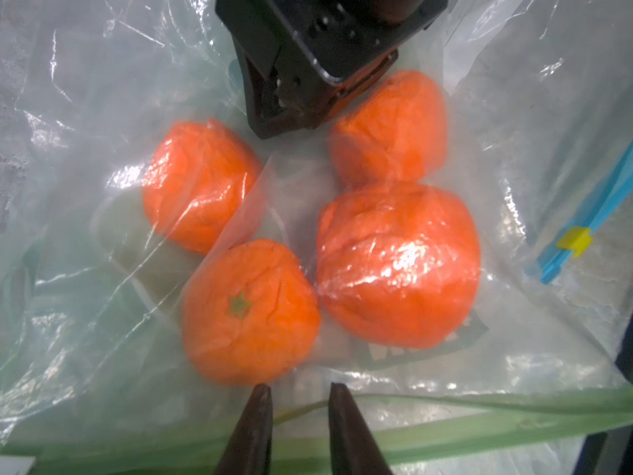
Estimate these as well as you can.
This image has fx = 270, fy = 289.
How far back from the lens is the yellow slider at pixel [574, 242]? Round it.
Around 15 centimetres.

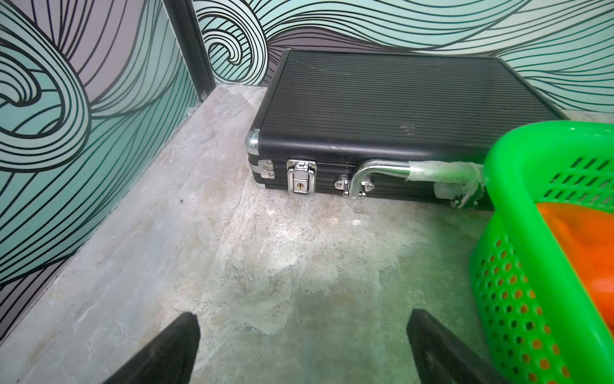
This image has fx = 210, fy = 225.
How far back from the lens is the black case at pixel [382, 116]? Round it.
Around 20 centimetres.

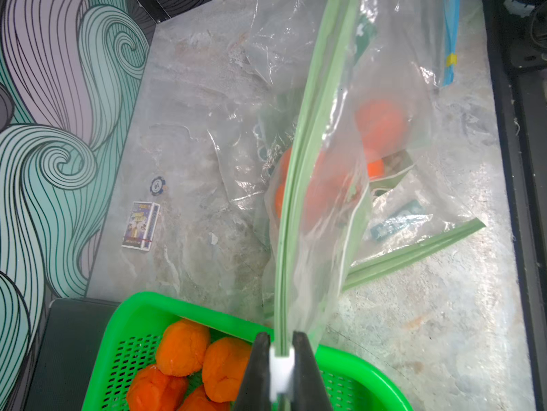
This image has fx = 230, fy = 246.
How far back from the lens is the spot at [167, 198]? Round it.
Around 47 centimetres.

